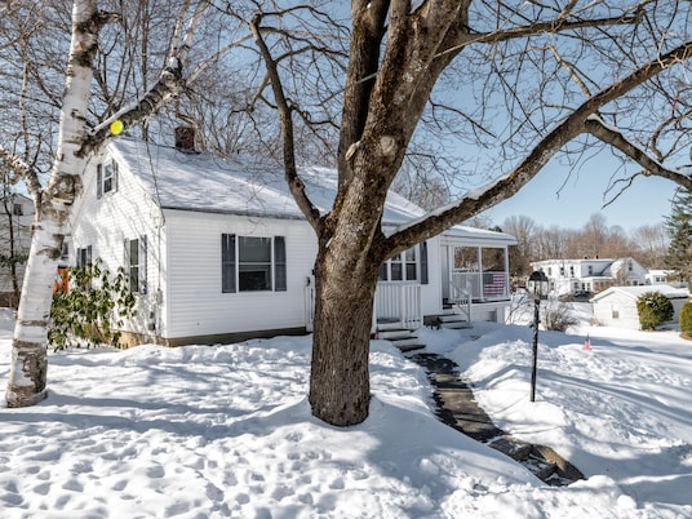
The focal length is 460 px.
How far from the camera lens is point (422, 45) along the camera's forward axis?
3612mm

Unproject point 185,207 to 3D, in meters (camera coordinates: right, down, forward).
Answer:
(-3.37, -1.10, 9.57)

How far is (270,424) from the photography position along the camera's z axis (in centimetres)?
468

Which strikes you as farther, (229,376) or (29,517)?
(229,376)

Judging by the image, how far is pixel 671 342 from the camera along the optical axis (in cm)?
2172

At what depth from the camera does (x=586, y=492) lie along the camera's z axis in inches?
140

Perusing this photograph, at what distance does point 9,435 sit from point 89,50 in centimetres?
415

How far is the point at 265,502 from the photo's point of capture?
324cm

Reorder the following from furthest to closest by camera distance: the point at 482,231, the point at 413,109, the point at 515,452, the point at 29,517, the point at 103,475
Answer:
the point at 482,231
the point at 515,452
the point at 413,109
the point at 103,475
the point at 29,517

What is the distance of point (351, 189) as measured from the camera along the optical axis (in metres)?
4.07

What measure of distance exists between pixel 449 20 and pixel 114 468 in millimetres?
4288

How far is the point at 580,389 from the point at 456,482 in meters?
4.90

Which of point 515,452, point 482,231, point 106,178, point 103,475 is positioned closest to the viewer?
point 103,475

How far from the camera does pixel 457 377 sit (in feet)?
28.5

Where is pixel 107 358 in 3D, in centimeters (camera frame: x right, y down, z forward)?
(-431, 178, 828)

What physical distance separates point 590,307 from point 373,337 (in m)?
35.7

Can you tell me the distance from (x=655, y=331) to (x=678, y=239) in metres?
10.8

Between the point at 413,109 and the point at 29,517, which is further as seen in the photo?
the point at 413,109

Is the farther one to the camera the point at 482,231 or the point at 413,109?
the point at 482,231

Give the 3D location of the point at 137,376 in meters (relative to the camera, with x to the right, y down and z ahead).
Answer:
(-3.13, 1.75, 6.87)

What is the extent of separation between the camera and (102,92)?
49.2 ft

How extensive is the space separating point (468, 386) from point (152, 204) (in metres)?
7.59

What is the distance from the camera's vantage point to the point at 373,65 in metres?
4.80
